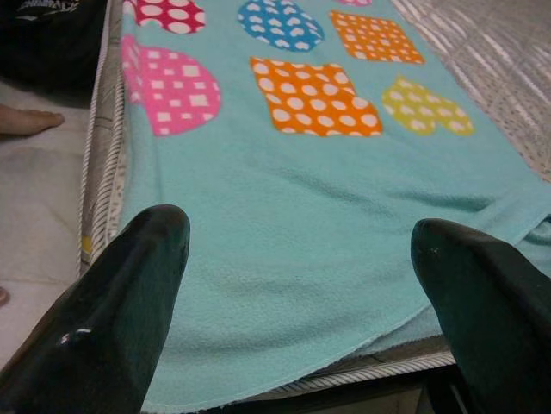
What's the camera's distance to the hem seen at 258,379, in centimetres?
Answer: 23.8
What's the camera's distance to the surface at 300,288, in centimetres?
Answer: 26.4
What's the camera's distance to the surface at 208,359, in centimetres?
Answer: 23.5
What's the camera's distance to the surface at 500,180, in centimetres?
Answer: 41.2
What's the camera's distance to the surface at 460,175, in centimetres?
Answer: 40.1
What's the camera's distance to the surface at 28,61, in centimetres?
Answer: 82.2
